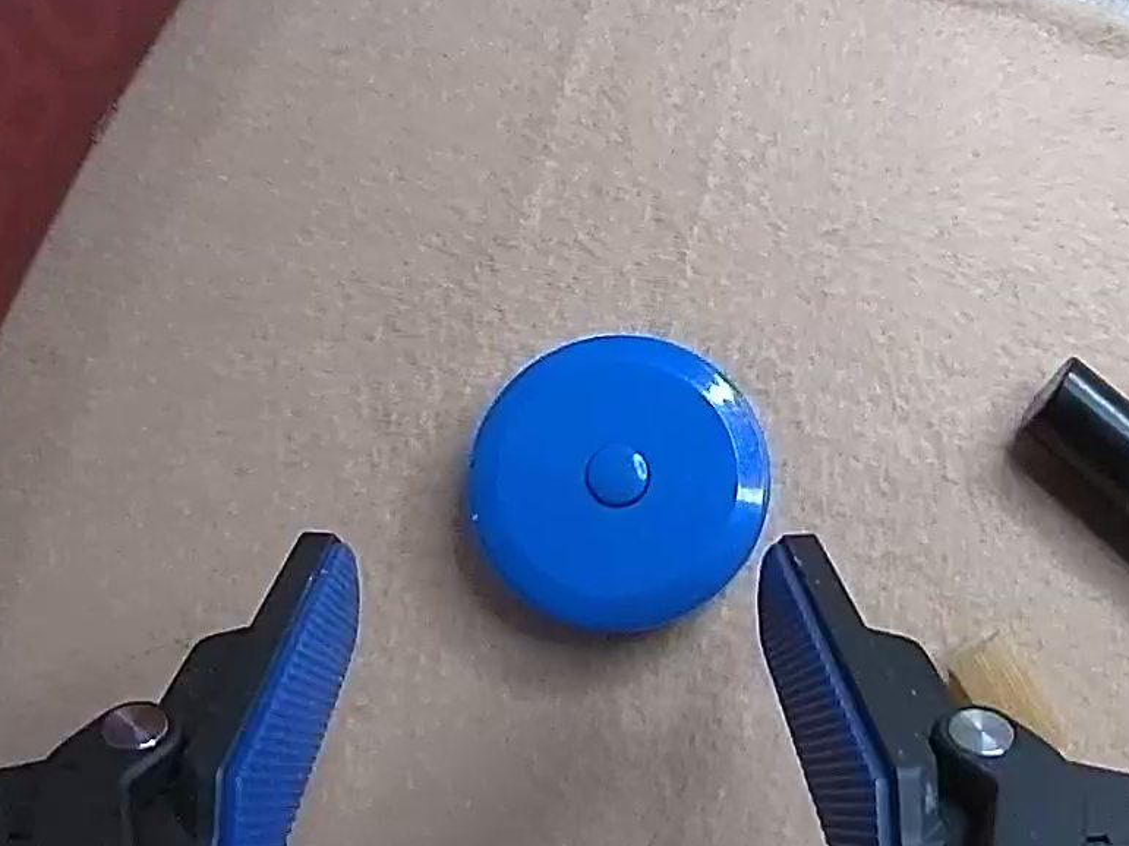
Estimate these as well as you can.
**I'm about to grab the blue round lid. How wide is it? Tell me briefly.**
For the blue round lid, the width is 1.9in.

**What depth does the camera see the blue round lid at? Answer in a sentence.**
The camera's distance to the blue round lid comes out to 5.7in.

